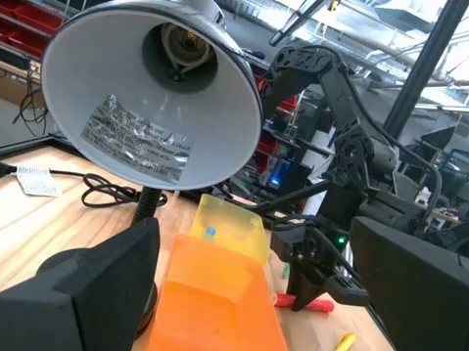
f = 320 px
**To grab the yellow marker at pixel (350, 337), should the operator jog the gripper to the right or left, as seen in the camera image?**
Right

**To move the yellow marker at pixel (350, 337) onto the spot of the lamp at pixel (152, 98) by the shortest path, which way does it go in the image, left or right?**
Left

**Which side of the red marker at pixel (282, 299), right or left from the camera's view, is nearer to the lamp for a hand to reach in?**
Left

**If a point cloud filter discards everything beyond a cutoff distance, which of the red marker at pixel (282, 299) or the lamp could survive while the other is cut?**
The lamp

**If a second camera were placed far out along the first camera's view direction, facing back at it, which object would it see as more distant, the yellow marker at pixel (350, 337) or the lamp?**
The lamp

